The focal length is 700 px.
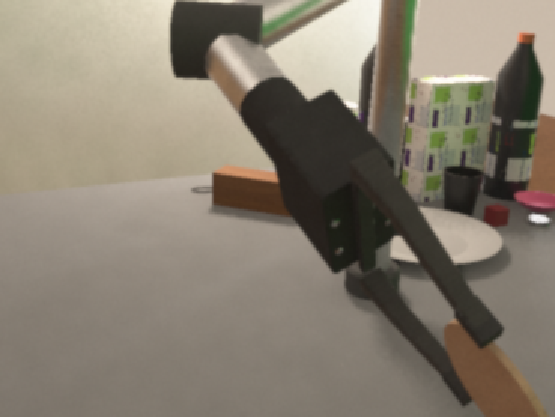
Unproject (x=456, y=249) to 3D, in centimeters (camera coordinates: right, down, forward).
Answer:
(27.7, 6.3, 106.3)

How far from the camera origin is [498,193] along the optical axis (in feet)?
4.307

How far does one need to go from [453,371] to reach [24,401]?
45.5 cm

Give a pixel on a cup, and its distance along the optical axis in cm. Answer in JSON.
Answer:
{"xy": [460, 188], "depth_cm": 118.2}

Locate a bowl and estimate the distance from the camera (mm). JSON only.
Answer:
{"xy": [540, 199], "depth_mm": 1299}

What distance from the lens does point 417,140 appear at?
1262mm

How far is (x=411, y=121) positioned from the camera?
1.269 m

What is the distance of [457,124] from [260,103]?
89.0cm

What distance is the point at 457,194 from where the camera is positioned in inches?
46.79

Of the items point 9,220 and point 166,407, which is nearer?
point 166,407

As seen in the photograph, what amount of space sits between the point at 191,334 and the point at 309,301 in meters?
0.162

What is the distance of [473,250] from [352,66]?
86.6 cm

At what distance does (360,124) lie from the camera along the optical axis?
39.7cm

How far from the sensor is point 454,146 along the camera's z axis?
4.204 ft

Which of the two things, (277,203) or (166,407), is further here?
(277,203)

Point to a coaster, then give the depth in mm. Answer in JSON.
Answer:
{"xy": [504, 398], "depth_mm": 341}

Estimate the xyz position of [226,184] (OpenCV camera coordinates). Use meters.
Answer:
(-0.086, -0.042, 1.215)

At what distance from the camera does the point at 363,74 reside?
1288 mm

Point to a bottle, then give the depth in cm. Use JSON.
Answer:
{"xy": [515, 122], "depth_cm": 126.1}

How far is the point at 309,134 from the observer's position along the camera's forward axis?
39.8 centimetres
